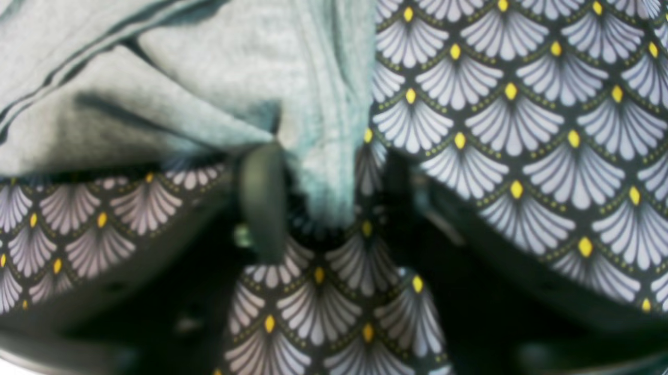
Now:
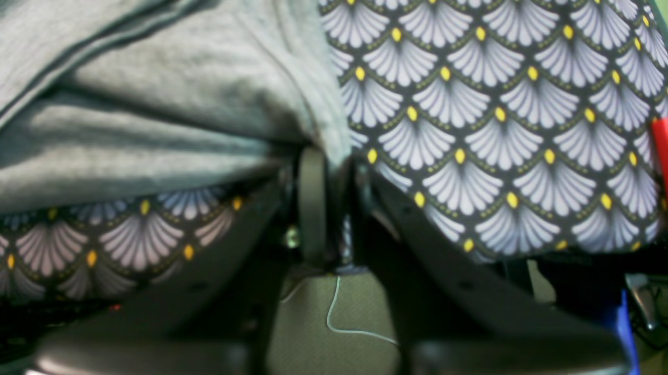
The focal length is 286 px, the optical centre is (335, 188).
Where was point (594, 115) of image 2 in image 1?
out of view
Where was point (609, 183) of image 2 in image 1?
out of view
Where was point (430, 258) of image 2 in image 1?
on the gripper
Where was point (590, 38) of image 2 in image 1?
out of view
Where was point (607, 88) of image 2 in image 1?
out of view
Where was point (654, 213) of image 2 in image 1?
out of view
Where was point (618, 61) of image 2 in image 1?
out of view
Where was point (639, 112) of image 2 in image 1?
out of view
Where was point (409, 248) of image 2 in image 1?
on the gripper
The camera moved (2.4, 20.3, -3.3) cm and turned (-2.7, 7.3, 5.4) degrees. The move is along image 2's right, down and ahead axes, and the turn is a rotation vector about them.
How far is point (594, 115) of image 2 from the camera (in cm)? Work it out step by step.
Match in image 1: out of view, so can't triangulate
Depth by eye ~ 13.0 cm
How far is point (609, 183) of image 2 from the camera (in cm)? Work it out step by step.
Match in image 1: out of view, so can't triangulate
Depth by eye ~ 12.5 cm
